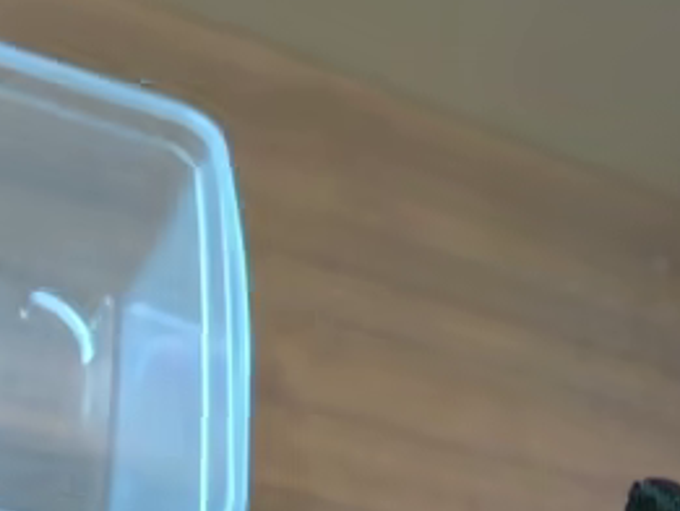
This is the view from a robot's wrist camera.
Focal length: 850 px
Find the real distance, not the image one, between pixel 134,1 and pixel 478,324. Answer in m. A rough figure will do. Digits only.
0.32
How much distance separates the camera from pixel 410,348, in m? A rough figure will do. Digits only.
0.44
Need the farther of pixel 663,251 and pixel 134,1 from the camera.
pixel 663,251
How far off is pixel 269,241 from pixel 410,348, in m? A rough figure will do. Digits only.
0.09
